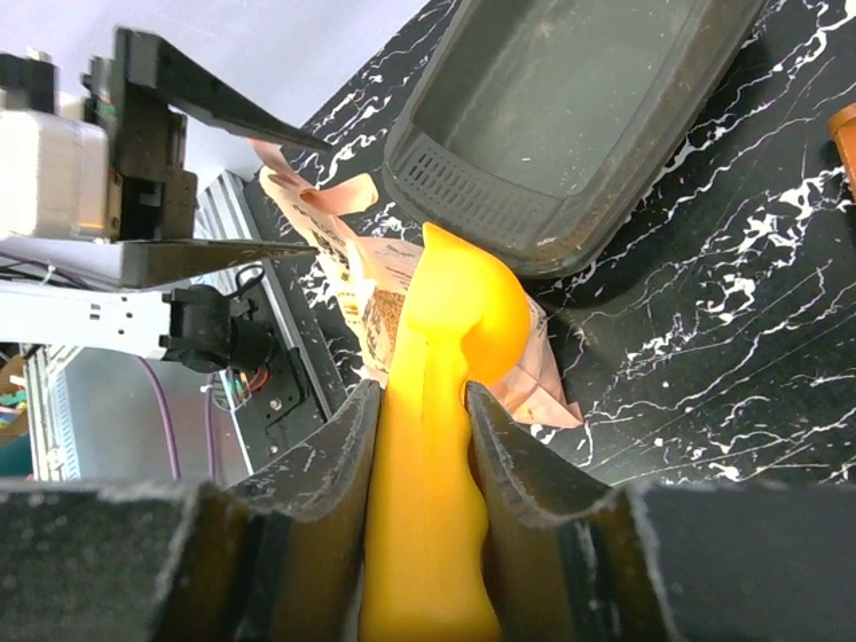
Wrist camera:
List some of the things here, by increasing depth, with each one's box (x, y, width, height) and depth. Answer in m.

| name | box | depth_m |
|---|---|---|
| orange plastic object | [360, 223, 170, 418] | 0.173 |
| gray plastic tray | [383, 0, 382, 277] | 0.546 |

